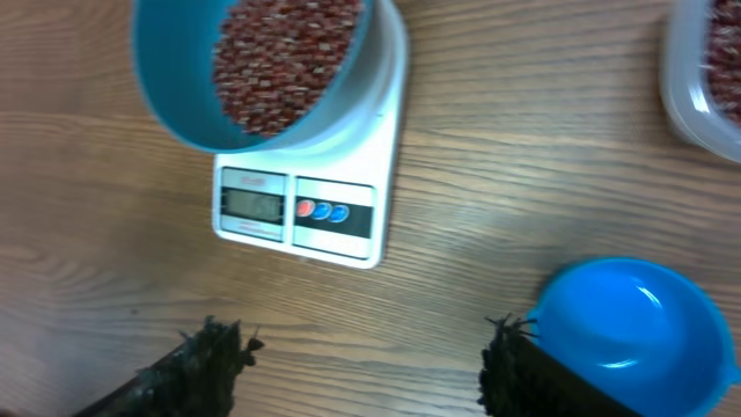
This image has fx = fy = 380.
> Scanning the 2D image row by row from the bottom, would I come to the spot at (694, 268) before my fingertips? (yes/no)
No.
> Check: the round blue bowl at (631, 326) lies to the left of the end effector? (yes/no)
No
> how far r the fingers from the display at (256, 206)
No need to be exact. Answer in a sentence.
The distance from the fingertips to the display at (256, 206) is 24 cm.
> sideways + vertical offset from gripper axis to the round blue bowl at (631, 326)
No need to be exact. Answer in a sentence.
To center the round blue bowl at (631, 326) on the tool axis, the gripper moves 16 cm to the right and 9 cm down.
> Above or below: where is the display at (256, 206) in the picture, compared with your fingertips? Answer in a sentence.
In the picture, the display at (256, 206) is above the fingertips.
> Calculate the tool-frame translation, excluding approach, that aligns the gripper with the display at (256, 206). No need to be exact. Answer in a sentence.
To line the gripper up with the display at (256, 206) in its own frame, it should move 9 cm to the left and 6 cm down.
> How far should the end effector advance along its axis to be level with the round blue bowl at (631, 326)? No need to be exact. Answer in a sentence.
The fingertips would draw even with the round blue bowl at (631, 326) after a forward move of 11 cm.
